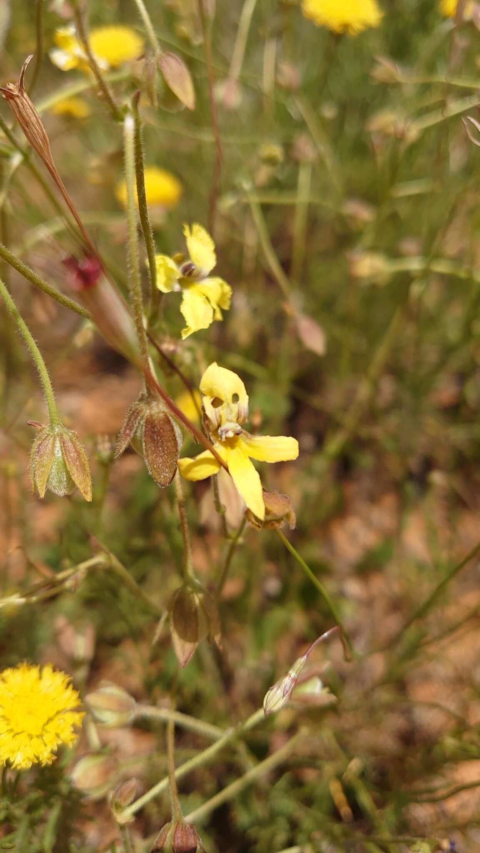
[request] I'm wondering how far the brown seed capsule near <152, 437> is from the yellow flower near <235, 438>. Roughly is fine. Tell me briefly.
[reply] Looks like 1 cm.
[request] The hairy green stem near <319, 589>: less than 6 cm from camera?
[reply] no
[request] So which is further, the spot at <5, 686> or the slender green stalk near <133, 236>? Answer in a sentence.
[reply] The spot at <5, 686> is more distant.
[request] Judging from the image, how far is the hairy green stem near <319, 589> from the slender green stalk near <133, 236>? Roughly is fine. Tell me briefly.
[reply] About 5 cm, straight-line.
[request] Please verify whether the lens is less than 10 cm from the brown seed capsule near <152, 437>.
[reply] yes
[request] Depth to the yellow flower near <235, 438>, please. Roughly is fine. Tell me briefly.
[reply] 9 cm.
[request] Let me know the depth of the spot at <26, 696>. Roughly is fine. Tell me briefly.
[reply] Roughly 10 cm from the viewpoint.
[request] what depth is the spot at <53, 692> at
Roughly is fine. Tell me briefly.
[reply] Close to 10 cm.
